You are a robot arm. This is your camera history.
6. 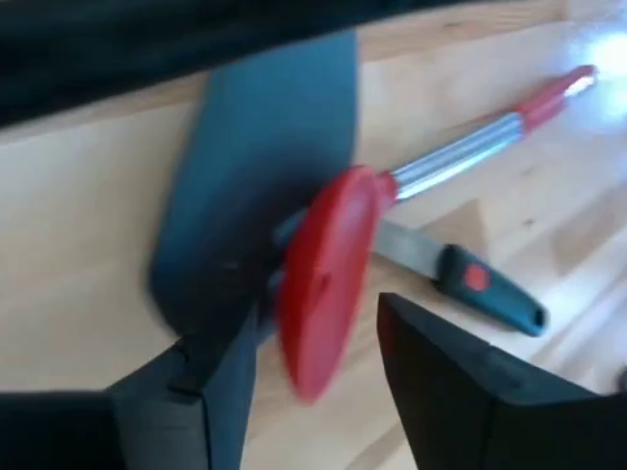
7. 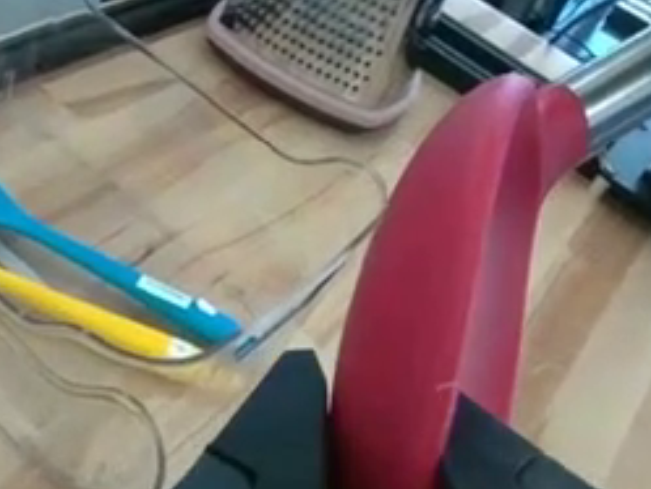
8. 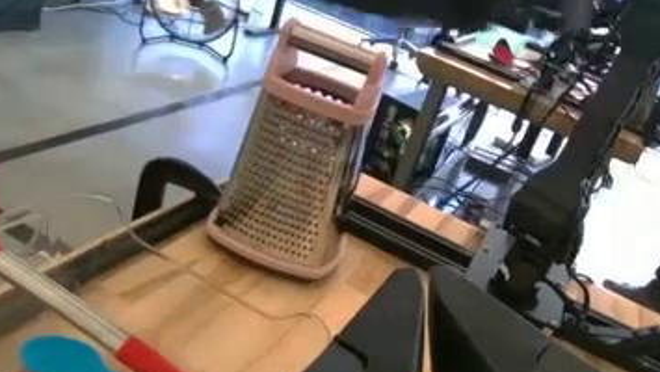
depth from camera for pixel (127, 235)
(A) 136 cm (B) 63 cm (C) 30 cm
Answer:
(B) 63 cm
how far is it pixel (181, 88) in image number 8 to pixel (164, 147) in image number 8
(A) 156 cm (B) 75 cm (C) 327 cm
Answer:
(B) 75 cm
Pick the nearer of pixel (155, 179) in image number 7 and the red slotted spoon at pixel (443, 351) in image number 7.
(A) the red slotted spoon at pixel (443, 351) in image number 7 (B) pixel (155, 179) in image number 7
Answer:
(A) the red slotted spoon at pixel (443, 351) in image number 7
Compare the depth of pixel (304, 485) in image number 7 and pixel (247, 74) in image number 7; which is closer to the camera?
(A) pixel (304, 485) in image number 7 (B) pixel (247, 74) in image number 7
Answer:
(A) pixel (304, 485) in image number 7
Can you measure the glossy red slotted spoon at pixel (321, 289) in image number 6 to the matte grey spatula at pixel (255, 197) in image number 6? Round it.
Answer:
6 cm.
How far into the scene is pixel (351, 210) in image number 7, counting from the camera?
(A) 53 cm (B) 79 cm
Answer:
(A) 53 cm
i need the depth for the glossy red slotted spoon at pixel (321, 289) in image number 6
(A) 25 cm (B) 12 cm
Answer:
(B) 12 cm
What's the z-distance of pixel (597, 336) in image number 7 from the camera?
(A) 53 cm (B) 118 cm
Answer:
(A) 53 cm
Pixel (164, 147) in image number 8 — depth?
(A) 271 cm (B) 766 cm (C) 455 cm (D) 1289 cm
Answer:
(A) 271 cm
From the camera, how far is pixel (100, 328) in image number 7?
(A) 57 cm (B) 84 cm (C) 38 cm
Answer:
(C) 38 cm
